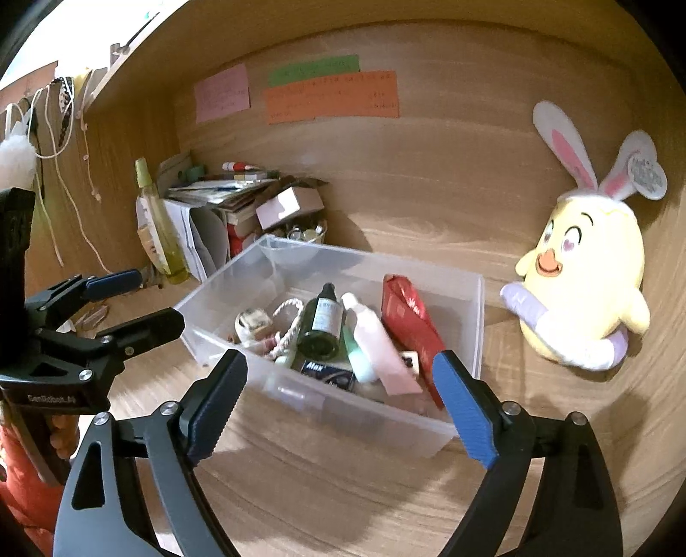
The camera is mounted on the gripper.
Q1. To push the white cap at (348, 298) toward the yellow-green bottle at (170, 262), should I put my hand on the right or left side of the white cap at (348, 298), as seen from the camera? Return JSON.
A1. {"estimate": "right"}

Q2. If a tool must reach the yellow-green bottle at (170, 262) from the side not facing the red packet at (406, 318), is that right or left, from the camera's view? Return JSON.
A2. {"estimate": "left"}

